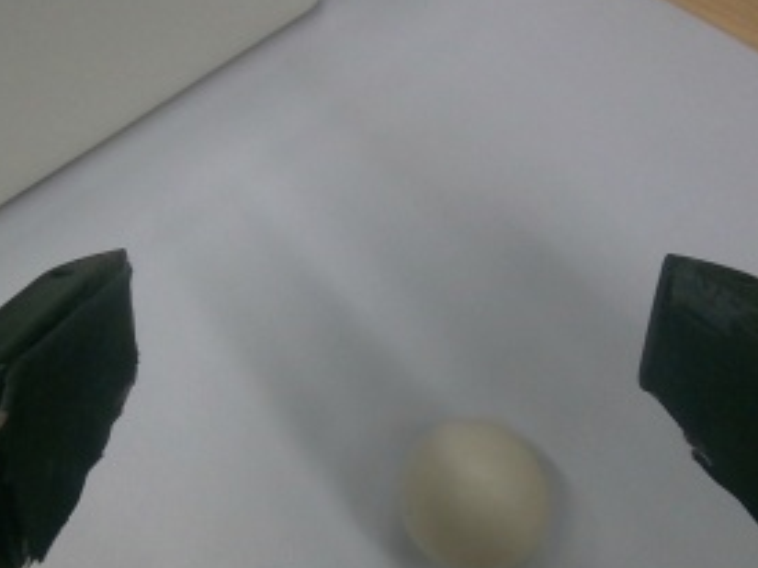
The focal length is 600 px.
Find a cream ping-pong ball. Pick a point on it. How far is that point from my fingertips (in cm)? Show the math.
Where the fingertips would meet: at (374, 285), depth ≈ 11.2 cm
Cream ping-pong ball: at (475, 500), depth ≈ 14.8 cm
Forward = object depth − fingertip depth = 14.8 − 11.2 = 3.6 cm
Right of the fingertips ≈ 2.8 cm
Down from the fingertips ≈ 5.6 cm
Distance = √(forward² + right² + down²) = √(3.6² + 2.8² + 5.6²) = 7.2 cm
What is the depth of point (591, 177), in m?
0.233
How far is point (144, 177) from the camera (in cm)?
24.9
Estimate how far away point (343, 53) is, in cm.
27.2
